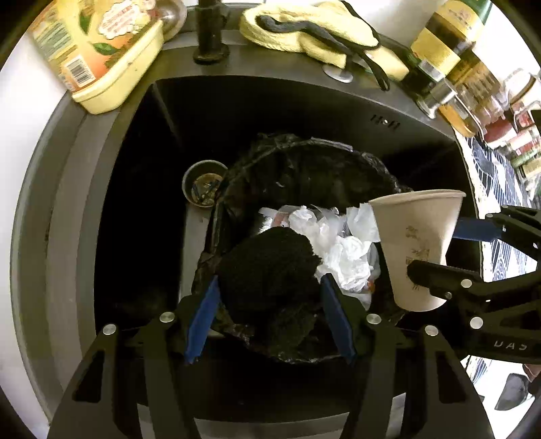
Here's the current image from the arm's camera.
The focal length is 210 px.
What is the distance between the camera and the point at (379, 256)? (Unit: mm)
Roughly 254 millimeters.

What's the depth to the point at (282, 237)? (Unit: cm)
The depth is 13 centimeters.

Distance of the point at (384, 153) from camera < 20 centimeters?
No

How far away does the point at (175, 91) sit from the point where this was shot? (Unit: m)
Roughly 0.17 meters.

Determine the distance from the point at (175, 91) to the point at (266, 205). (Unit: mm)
The distance is about 185 millimeters.

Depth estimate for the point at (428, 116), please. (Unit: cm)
I'd estimate 19 centimeters.

